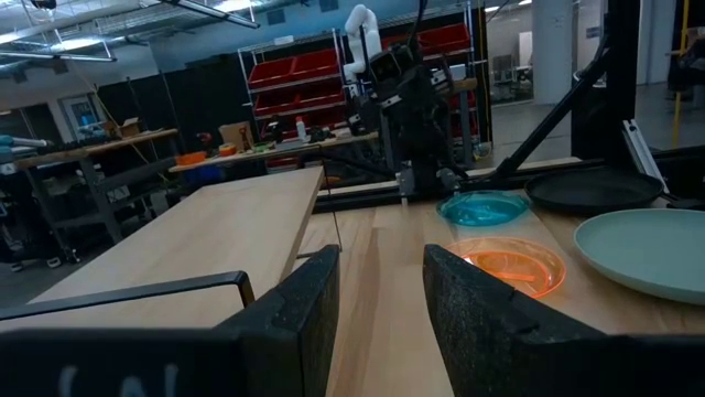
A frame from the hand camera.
lens-to-point at column 26, row 27 distance: 4310 mm
depth separation the point at column 639, row 188 to the point at column 217, row 29: 3809 mm
the point at column 85, row 150 depth from viewpoint: 3101 mm
the point at column 566, row 287 range from camera: 416 mm
spatial distance the point at column 26, row 27 to the point at column 85, row 150: 2627 mm
further back: the point at column 436, row 84 or the point at column 456, row 208: the point at column 456, row 208
the point at column 566, row 287 to the point at column 217, row 29 straight line: 4994 mm
line length the point at column 639, row 188 to the point at column 456, row 208: 308 mm
